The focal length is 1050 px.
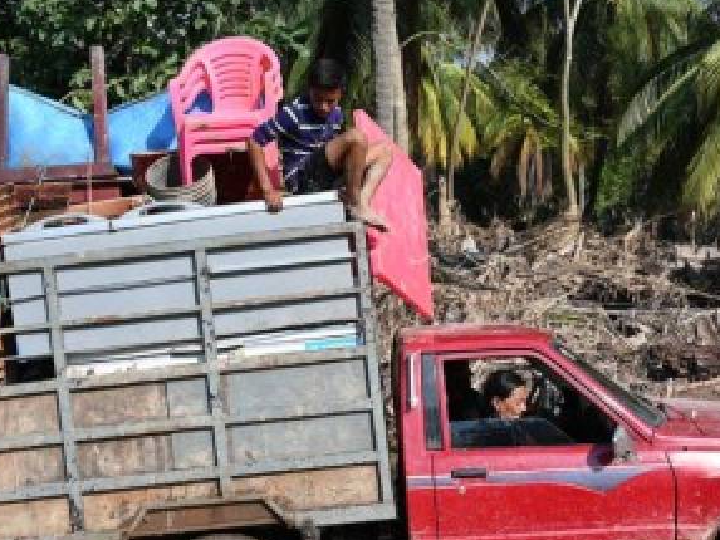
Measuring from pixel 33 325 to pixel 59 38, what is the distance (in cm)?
577

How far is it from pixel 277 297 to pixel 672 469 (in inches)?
80.1

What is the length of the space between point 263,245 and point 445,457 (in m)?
1.35

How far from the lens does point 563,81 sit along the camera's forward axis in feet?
72.6

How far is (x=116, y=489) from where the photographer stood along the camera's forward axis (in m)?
5.01

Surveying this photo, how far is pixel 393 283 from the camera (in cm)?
601

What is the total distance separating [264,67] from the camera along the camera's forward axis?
295 inches

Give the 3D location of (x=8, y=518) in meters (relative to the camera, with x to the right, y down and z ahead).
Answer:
(-1.73, 1.22, 5.04)

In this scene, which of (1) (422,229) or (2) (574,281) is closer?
(1) (422,229)

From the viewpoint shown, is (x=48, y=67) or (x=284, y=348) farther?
(x=48, y=67)

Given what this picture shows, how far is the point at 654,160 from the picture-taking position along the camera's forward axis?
1673 cm

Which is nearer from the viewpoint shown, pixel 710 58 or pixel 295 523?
pixel 295 523

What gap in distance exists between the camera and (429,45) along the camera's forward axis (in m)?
23.2

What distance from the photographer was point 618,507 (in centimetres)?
494

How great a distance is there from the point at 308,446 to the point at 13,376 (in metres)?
1.74

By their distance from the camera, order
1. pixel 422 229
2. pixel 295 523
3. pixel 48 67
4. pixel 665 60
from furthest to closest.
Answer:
pixel 665 60 → pixel 48 67 → pixel 422 229 → pixel 295 523

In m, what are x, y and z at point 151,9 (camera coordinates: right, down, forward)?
(-2.03, -2.53, 10.12)

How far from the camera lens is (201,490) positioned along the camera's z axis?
5038 mm

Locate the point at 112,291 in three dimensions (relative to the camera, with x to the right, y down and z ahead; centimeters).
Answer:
(-123, 11, 512)

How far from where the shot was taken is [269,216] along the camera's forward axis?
520 cm

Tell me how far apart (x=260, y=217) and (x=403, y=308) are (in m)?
4.97

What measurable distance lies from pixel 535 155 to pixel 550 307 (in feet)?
62.1

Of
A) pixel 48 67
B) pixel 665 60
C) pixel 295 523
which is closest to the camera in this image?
pixel 295 523
